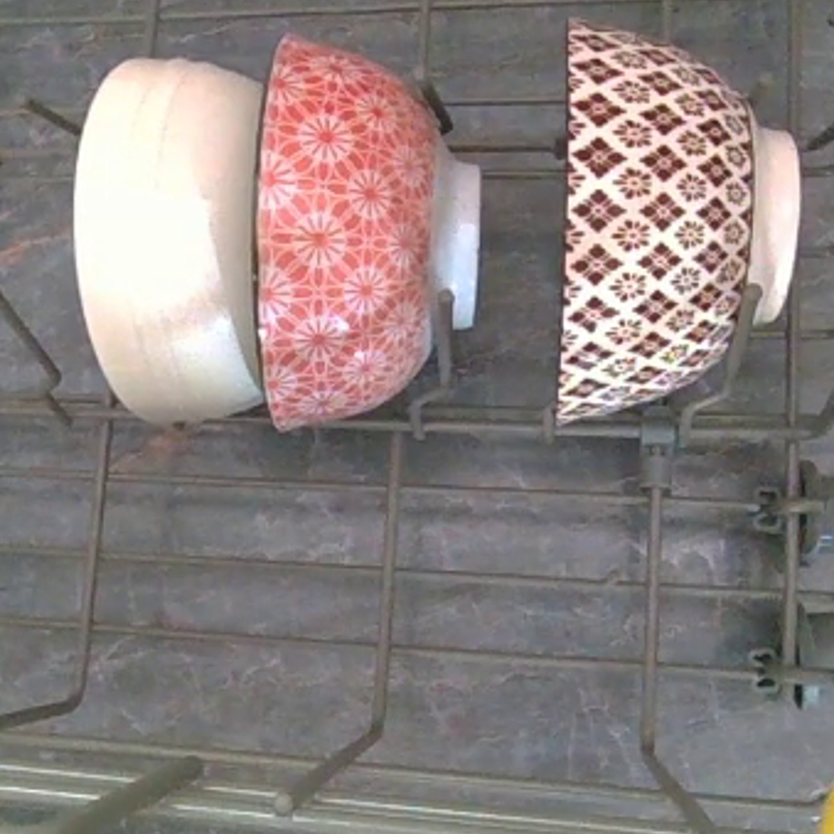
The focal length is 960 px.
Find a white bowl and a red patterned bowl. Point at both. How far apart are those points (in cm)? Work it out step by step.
White bowl: pixel (161, 242), depth ≈ 25.4 cm
Red patterned bowl: pixel (348, 230), depth ≈ 24.1 cm
Gap in the image plane ≈ 5.0 cm
Depth gap = 25.4 − 24.1 = 1.3 cm
Total distance = √(gap in the image plane² + depth gap²) = √(5.0² + 1.3²) = 5.2 cm
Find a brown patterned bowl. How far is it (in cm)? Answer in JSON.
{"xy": [655, 217], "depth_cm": 22.8}
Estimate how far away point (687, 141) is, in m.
0.230
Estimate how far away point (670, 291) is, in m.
0.234
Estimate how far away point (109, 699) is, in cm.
37.1
